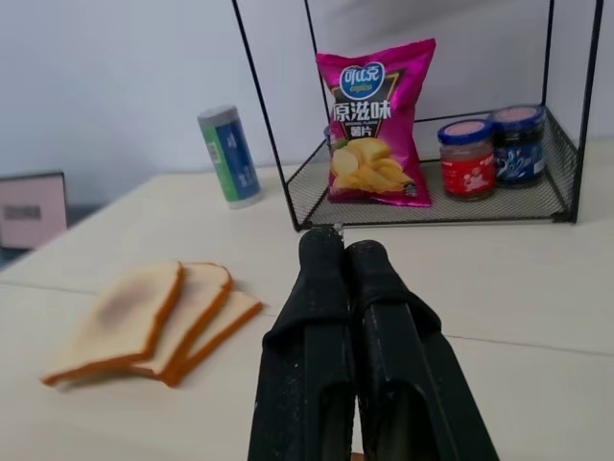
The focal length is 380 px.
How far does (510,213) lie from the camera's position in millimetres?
392

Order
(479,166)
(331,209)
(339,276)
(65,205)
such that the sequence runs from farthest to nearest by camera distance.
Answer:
(65,205) > (331,209) > (479,166) > (339,276)

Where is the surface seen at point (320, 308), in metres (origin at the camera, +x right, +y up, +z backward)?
(0.003, -0.014, -0.066)

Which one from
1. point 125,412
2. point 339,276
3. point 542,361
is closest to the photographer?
point 339,276

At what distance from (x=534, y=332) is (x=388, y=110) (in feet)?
0.865

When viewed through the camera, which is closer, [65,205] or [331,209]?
[331,209]

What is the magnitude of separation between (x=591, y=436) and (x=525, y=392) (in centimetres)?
3.5

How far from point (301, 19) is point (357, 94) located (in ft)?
0.717

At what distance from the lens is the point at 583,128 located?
329mm

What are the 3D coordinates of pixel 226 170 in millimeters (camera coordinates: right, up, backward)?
(-109, 87, -550)

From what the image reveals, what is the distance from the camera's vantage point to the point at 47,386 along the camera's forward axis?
33.4cm

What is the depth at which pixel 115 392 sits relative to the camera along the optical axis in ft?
1.014

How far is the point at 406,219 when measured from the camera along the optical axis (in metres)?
0.431

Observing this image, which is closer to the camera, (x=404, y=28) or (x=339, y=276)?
(x=339, y=276)

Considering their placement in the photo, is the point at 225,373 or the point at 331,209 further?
the point at 331,209

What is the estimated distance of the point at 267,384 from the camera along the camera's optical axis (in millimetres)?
60

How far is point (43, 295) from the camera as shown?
0.491 meters

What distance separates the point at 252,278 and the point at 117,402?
6.63 inches

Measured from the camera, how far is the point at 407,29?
52.0 cm

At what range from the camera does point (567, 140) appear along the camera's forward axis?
0.373 meters

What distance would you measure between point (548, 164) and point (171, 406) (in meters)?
0.483

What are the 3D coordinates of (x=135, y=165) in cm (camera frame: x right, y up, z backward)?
(-38.2, 14.9, -86.7)

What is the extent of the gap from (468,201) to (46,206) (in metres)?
0.967
